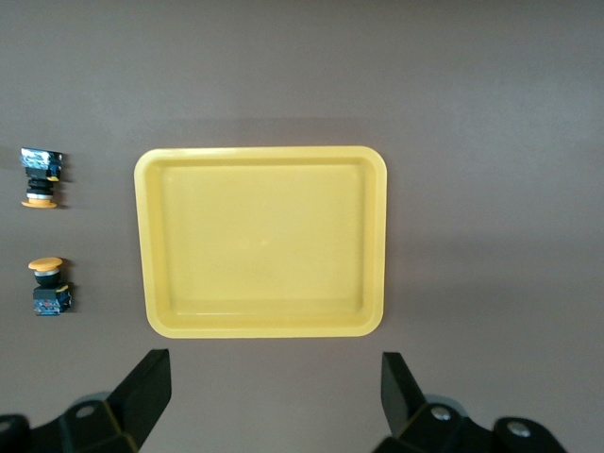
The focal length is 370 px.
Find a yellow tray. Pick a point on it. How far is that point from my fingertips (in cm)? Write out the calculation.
Where the fingertips would meet: pixel (280, 360), depth ≈ 16.4 cm
Yellow tray: pixel (260, 242), depth ≈ 52.1 cm
Forward = object depth − fingertip depth = 52.1 − 16.4 = 35.7 cm
Right of the fingertips ≈ -5.2 cm
Down from the fingertips ≈ -4.0 cm
Straight-line distance = √(forward² + right² + down²) = √(35.7² + (-5.2)² + (-4.0)²) = 36.3 cm
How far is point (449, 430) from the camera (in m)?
0.098
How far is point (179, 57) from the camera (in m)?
0.480
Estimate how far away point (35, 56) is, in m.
0.480
